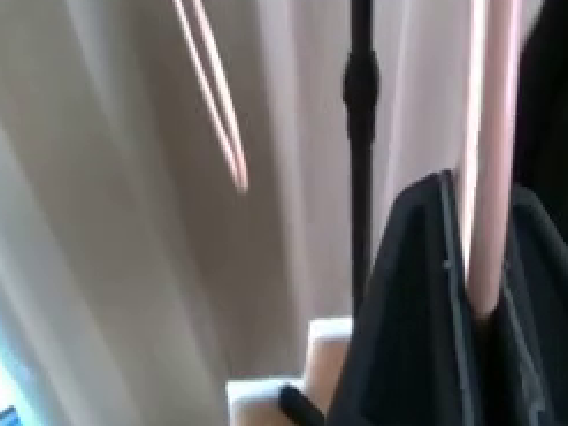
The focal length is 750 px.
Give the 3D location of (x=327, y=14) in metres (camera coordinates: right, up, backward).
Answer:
(0.055, 0.239, -0.915)

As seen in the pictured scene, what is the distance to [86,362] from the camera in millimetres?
955

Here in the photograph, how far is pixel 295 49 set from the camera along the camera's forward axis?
0.906 meters

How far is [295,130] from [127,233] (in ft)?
0.815

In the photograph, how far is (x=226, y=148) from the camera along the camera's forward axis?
0.911 metres

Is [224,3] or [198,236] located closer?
[224,3]

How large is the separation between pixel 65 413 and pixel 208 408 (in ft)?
0.968

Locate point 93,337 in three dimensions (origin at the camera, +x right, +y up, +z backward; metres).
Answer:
(-0.229, -0.153, -0.966)

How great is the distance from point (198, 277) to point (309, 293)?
26.4 cm

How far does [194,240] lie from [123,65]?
298 mm

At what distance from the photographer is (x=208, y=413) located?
1.200m

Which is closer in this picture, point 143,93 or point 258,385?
point 143,93

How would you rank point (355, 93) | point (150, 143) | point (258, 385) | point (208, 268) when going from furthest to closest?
point (258, 385), point (208, 268), point (150, 143), point (355, 93)

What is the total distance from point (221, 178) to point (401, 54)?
0.294 metres

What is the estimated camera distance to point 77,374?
3.084 ft

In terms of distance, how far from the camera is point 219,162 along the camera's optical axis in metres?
0.931

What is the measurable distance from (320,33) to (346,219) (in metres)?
0.371

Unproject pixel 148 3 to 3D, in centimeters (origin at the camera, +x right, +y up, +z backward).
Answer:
(-12.4, 19.7, -74.1)

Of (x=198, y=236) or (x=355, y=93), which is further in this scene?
(x=198, y=236)

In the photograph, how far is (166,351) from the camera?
1059 millimetres

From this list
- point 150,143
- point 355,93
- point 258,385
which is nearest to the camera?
point 355,93

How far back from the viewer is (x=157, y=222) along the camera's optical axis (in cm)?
90.0

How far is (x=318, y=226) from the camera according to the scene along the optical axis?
1.176 m
